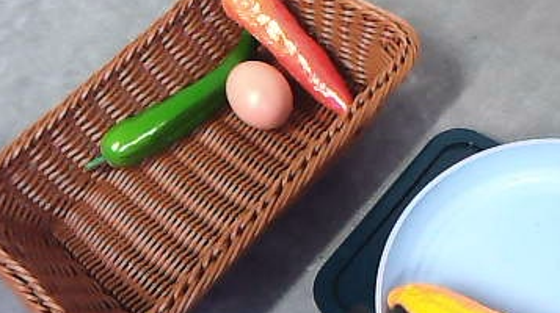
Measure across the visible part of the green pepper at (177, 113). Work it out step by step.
True span ≈ 2.9 cm
Edge pixels: (166, 98), (190, 131)
Apparent span = √((190 - 166)² + (131 - 98)²) = 41 px
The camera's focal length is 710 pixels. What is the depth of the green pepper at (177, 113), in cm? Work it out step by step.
Depth = focal length · true span / apparent span = 710 · 2.9 / 41 = 50.2 cm
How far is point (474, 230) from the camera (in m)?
0.441
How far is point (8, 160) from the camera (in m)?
0.482
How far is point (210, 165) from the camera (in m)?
0.511
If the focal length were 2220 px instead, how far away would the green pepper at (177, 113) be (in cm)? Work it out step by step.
Depth = focal length · true span / apparent span = 2220 · 2.9 / 41 = 157.0 cm
